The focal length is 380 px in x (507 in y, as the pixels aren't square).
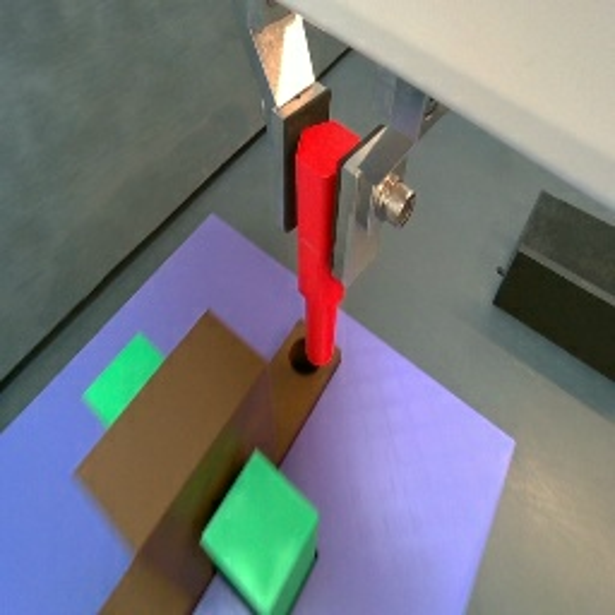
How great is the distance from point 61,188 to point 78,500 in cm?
19.6

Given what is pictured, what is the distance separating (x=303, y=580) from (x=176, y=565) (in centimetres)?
6.5

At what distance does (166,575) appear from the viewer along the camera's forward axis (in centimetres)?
12.7

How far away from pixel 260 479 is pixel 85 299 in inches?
9.70

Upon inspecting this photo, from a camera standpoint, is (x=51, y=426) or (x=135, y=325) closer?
(x=51, y=426)

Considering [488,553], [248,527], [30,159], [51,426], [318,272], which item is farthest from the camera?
[30,159]

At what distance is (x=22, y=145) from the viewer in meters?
0.28

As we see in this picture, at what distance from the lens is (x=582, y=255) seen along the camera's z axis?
312mm

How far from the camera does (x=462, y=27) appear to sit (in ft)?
0.20

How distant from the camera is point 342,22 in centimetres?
7.6

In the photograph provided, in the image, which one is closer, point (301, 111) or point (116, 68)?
point (301, 111)

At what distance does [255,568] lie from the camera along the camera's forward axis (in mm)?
124

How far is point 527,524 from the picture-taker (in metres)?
0.23

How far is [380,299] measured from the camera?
313mm

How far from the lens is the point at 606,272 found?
1.005 ft

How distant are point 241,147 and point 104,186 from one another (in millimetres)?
148

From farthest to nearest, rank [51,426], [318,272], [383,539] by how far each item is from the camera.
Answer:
[51,426], [383,539], [318,272]

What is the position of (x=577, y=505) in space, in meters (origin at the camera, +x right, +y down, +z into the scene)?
(0.177, 0.093, 0.237)

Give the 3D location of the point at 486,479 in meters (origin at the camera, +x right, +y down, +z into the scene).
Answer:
(0.096, 0.065, 0.192)

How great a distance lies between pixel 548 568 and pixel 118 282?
1.133 ft

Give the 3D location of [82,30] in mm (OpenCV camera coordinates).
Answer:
(-179, -173, 306)

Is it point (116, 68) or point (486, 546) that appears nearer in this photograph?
point (486, 546)

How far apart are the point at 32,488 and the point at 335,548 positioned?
0.505 feet
